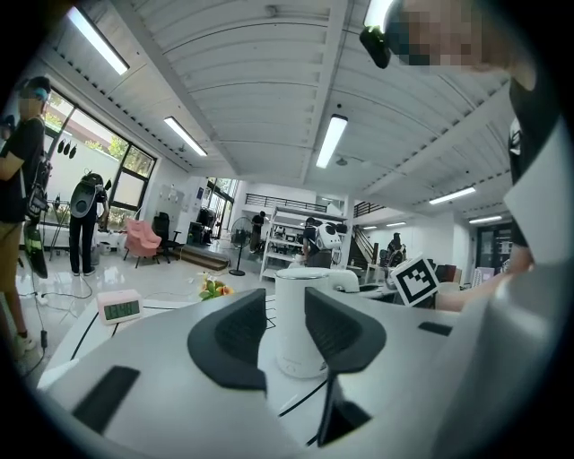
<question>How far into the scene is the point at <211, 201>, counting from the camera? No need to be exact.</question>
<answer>About 446 centimetres.</answer>
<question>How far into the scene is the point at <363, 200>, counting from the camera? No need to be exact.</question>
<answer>About 365 centimetres.</answer>
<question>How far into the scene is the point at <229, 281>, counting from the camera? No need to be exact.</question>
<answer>About 256 centimetres.</answer>
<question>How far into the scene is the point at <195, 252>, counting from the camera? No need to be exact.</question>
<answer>About 319 centimetres.</answer>
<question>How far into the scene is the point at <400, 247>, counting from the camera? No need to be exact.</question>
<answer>About 267 centimetres.</answer>
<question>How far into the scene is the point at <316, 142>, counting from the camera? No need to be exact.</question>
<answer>About 217 centimetres.</answer>
